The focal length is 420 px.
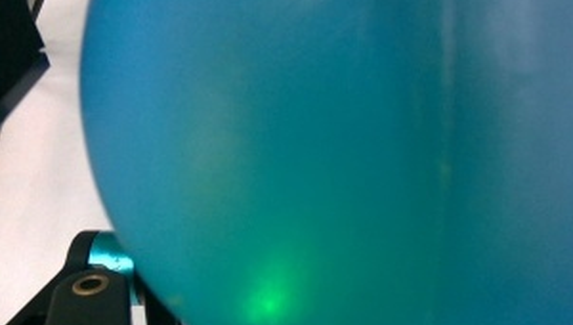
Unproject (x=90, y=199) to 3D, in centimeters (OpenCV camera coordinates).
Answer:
(-12.7, 2.4, 25.8)

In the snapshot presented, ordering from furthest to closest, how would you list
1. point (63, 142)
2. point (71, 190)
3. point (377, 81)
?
point (63, 142) → point (71, 190) → point (377, 81)

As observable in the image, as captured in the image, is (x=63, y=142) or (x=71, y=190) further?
(x=63, y=142)

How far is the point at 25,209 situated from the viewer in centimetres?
24.9

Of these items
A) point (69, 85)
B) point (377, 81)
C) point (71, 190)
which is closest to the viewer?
point (377, 81)

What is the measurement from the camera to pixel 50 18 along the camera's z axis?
36.3 cm

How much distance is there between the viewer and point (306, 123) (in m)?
0.05

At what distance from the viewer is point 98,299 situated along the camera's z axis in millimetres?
58

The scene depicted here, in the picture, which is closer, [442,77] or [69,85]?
[442,77]

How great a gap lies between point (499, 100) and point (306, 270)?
29 mm

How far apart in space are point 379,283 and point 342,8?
0.105 ft

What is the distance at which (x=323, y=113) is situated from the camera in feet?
0.16

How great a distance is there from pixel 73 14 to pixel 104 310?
385 millimetres

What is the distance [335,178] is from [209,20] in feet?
0.08

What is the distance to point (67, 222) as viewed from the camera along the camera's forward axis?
24.6cm

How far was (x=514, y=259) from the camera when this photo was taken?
51mm

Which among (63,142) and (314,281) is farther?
(63,142)

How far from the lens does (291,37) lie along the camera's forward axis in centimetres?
4.7

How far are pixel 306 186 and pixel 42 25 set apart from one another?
0.40m

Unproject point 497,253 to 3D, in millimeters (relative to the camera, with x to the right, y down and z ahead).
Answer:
(25, 11, 51)

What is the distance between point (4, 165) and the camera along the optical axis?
0.877 feet

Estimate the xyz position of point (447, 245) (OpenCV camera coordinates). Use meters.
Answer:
(0.019, 0.010, 0.050)
